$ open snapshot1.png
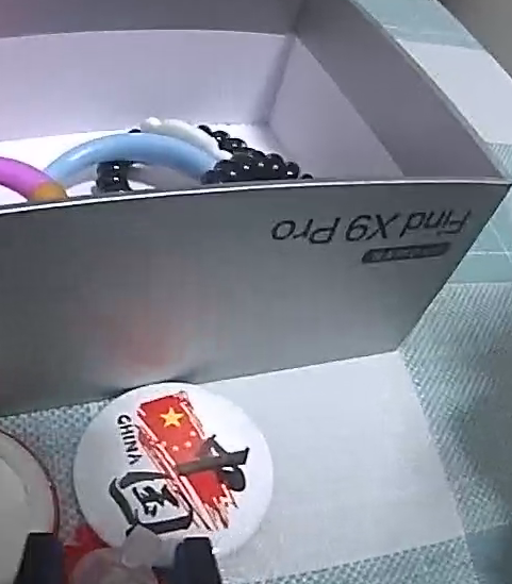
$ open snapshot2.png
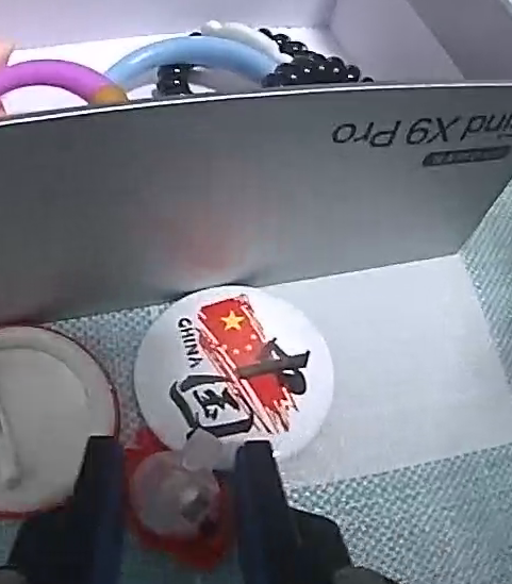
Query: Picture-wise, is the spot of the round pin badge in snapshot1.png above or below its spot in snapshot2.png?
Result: Below.
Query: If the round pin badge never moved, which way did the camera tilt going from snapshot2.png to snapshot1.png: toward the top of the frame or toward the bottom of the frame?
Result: Toward the top of the frame.
